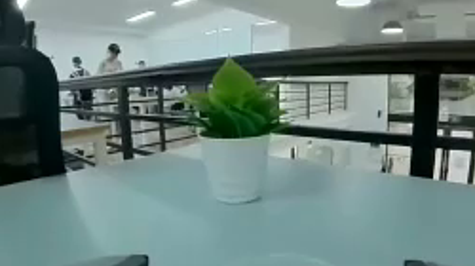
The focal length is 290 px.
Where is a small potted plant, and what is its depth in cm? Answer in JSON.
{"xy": [238, 120], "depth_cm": 38.5}
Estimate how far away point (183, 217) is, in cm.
36.3
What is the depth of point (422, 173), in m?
0.65
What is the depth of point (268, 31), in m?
5.47
